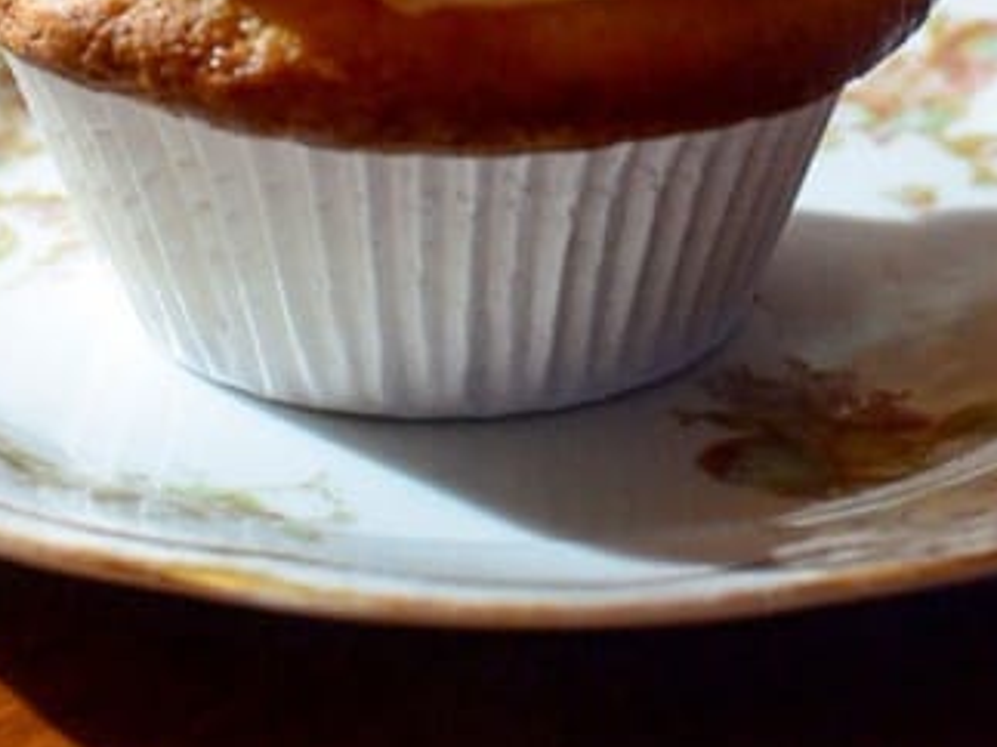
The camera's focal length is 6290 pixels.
depth of the pleated cupcake wrapper at pixel 427,251
A) 17.4 inches
B) 78.6 inches
C) 37.0 inches
A
